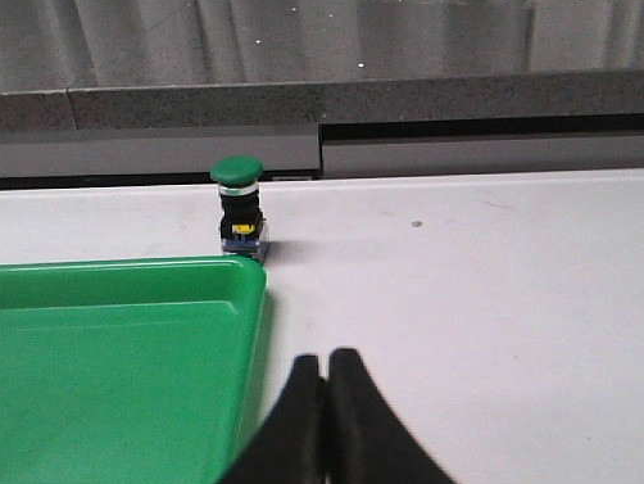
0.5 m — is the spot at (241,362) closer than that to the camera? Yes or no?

Yes

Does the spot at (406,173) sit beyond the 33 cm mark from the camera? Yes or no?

Yes

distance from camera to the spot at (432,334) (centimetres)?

Approx. 40.0 cm

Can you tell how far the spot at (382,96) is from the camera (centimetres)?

Approx. 55.6 cm

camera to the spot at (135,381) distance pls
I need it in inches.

Approx. 14.8 in

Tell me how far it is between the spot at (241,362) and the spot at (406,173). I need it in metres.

Approx. 0.320 m

